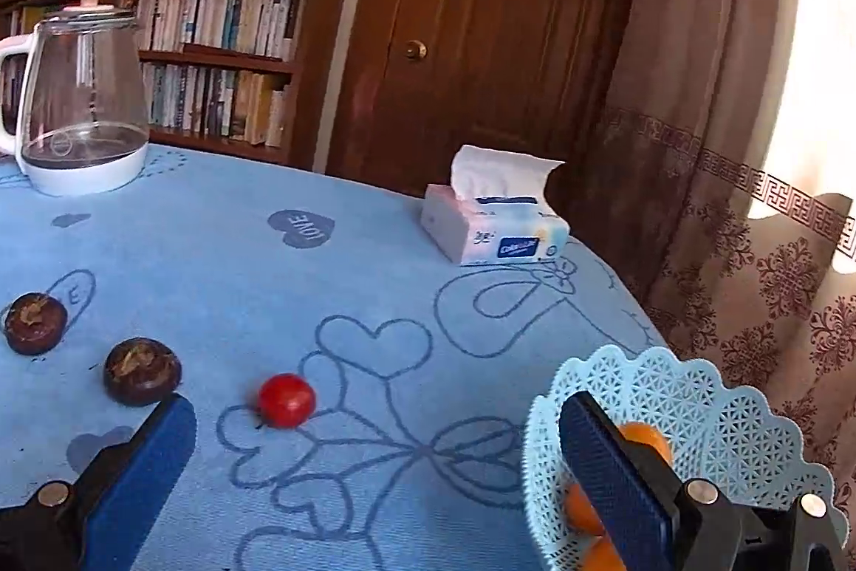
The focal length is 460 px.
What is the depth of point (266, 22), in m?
1.149
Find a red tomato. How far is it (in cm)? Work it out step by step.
Pixel: (286, 398)
Opposite edges: (268, 379), (304, 421)
Size in the image = sqrt((304 - 268)^2 + (421 - 379)^2) = 55 px
Real size ≈ 2.7 cm
Distance from the camera = focal length * real size / size in the image = 460 * 2.7 / 55 = 22.6 cm
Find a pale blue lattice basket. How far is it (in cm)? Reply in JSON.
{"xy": [724, 434], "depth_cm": 21.1}
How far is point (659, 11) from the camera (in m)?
0.777
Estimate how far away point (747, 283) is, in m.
0.579
